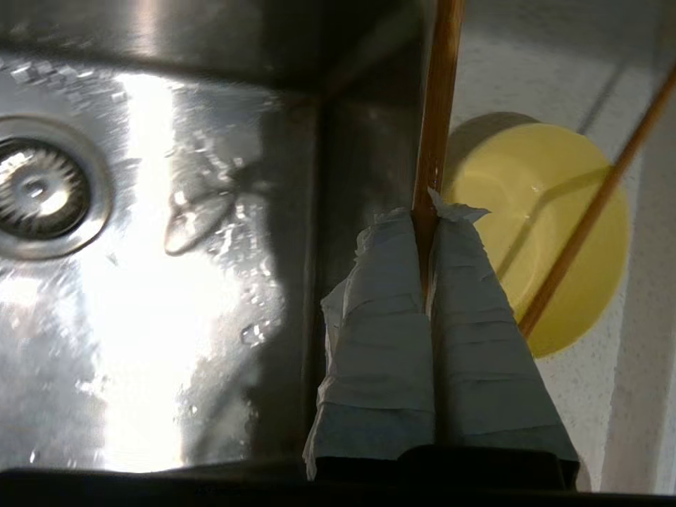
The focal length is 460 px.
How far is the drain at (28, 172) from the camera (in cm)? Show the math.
Actual size ≈ 11.4 cm
Edges: (28, 118), (28, 258)
Size in the image = 258 − 118 = 140 px
Depth = focal length × actual size ÷ size in the image = 460 × 11.4 ÷ 140 = 37.5 cm
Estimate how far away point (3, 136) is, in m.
0.360
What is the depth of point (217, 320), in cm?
43.6
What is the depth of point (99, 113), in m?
0.381
